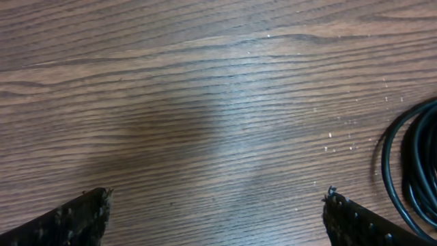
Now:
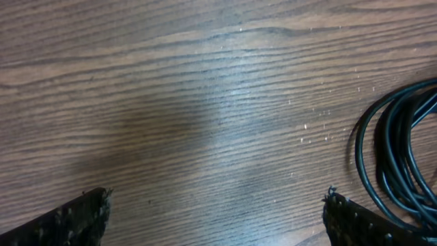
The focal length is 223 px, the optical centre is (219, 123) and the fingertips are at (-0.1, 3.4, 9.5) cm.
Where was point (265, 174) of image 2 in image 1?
[287, 182]
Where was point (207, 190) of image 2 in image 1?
[229, 196]
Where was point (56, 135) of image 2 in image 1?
[84, 134]
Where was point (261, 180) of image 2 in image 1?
[283, 188]
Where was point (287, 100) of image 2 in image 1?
[312, 108]
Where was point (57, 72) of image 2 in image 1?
[87, 72]
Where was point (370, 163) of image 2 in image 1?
[396, 175]
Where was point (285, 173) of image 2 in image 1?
[307, 181]
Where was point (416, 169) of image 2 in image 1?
out of view
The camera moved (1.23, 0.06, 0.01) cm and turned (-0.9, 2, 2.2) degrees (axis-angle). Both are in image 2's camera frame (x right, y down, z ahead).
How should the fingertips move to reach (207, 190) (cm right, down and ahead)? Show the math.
In image 1: (229, 196)
Lens distortion: small
Without the rotation = (229, 196) rotated by (0.9, -2, -2.2) degrees = (224, 192)
Disparity in x = 224 − 207 = 17 px
Pixels from centre = 224 − 219 = 5 px
Depth = (focal length × move right − pixels from centre × move ahead) / disparity = (223 × 1.23 − 5 × 0.01) / 17 = (274.29 − 0.05) / 17 = 274.24 / 17 = 16.1 cm
Right of the camera = (x − centre x) × depth / focal length = (207 − 219) × 16.1 / 223 = -0.9 cm
Down from the camera = (y − centre y) × depth / focal length = (190 − 123) × 16.1 / 223 = 4.8 cm
From the fingertips = (right, down, depth) − fingertips = (-0.9, 4.8, 16.1) − (-0.1, 3.4, 9.5) = (-0.8, 1.4, 6.6) cm
Would closing now pinch that exact spot? no
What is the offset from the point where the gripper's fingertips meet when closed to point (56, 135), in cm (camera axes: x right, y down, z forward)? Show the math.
In image 1: (84, 134)
Lens distortion: small
Without the rotation = (84, 134) rotated by (0.9, -2, -2.2) degrees = (74, 136)
Disparity in x = 74 − 56 = 18 px
Pixels from centre = 74 − 219 = -145 px
Depth = (focal length × move right − pixels from centre × move ahead) / disparity = (223 × 1.23 − (-145) × 0.01) / 18 = (274.29 − (-1.45)) / 18 = 275.74 / 18 = 15.3 cm
Right of the camera = (x − centre x) × depth / focal length = (56 − 219) × 15.3 / 223 = -11.2 cm
Down from the camera = (y − centre y) × depth / focal length = (135 − 123) × 15.3 / 223 = 0.8 cm
From the fingertips = (right, down, depth) − fingertips = (-11.2, 0.8, 15.3) − (-0.1, 3.4, 9.5) = (-11.1, -2.6, 5.8) cm
Would closing now pinch that exact spot? no
